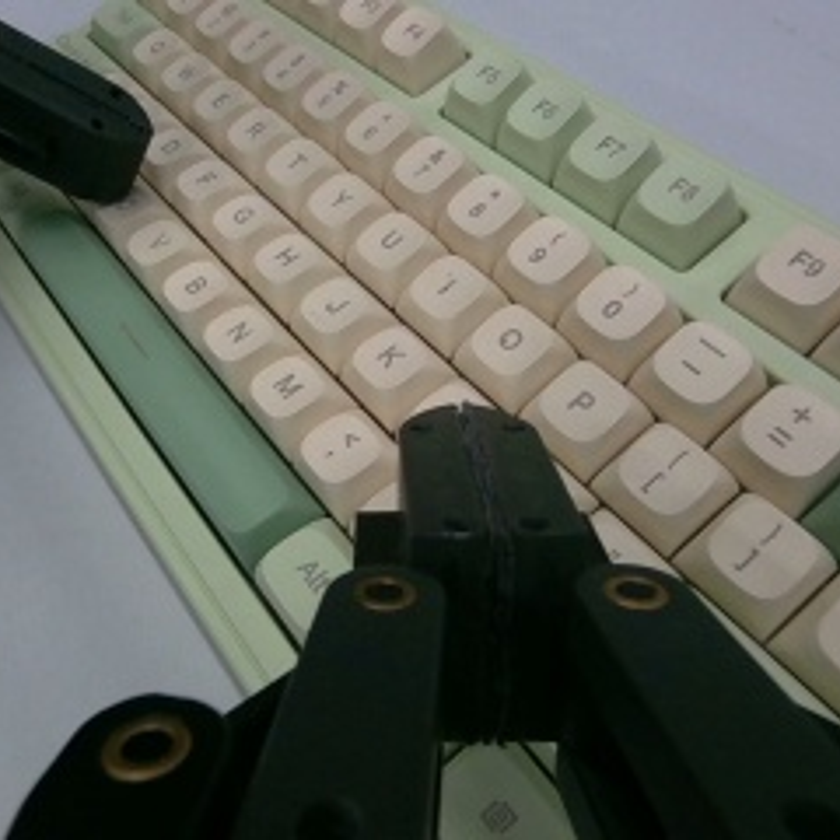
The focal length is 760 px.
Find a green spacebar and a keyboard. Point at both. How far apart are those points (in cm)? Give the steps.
Green spacebar: at (243, 484), depth ≈ 14.3 cm
Keyboard: at (414, 236), depth ≈ 16.4 cm
Gap across the image ≈ 6.1 cm
Depth gap = 16.4 − 14.3 = 2.1 cm
Distance = √(gap across the image² + depth gap²) = √(6.1² + 2.1²) = 6.5 cm
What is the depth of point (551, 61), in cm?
23.8
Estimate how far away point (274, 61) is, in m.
0.20
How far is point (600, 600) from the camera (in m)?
0.07
